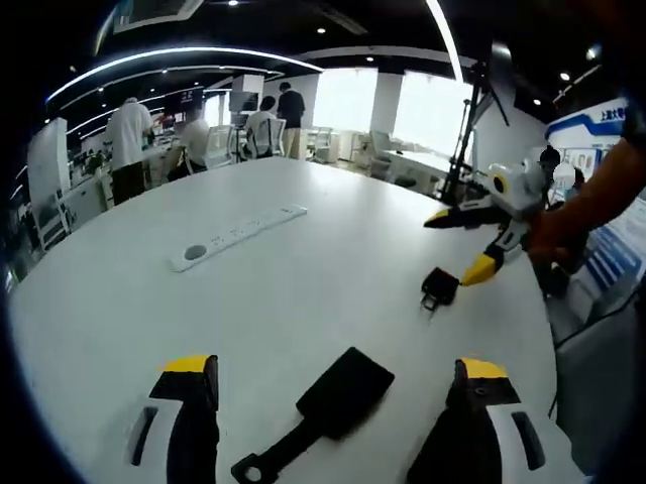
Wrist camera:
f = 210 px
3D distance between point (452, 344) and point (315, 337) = 17.7cm
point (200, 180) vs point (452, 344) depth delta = 39.1cm
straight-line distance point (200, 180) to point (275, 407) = 75.5cm
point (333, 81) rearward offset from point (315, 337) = 376.5cm
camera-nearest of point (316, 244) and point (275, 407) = point (275, 407)
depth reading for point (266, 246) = 35.1cm
